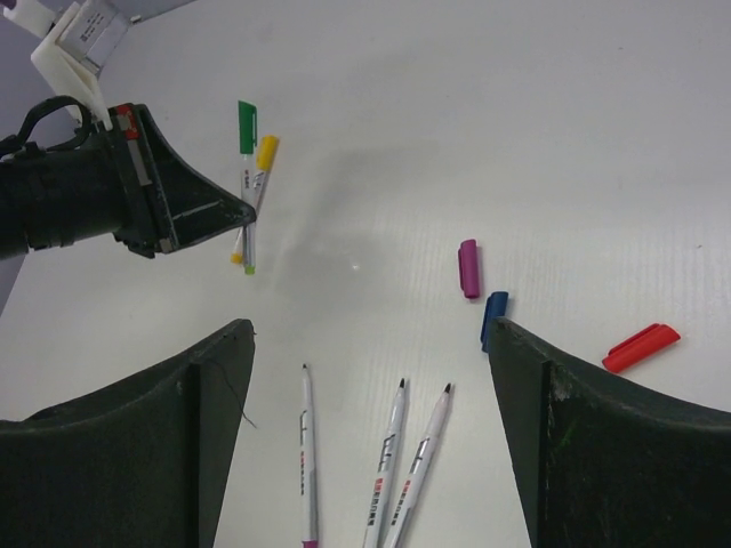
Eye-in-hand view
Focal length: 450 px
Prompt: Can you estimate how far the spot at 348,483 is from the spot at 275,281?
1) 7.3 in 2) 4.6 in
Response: 1

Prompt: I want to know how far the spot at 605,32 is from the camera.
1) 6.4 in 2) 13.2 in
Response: 2

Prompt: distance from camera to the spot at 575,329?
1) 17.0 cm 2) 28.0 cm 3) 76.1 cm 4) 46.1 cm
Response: 2

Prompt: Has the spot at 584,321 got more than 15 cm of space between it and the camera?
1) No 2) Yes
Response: 2

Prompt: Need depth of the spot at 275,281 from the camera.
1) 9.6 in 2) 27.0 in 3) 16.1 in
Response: 3

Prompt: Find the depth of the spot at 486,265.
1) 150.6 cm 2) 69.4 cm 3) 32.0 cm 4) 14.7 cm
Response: 3

